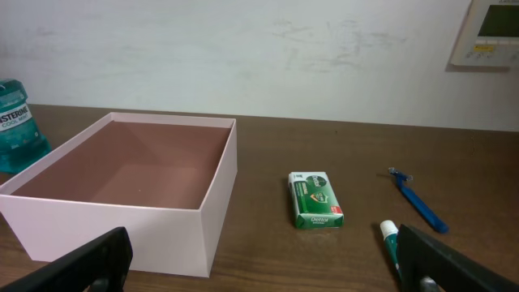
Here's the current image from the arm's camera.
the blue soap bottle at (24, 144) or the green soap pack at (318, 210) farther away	the blue soap bottle
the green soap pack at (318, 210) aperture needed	6 cm
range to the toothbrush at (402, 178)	41 cm
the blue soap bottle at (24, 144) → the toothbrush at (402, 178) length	60 cm
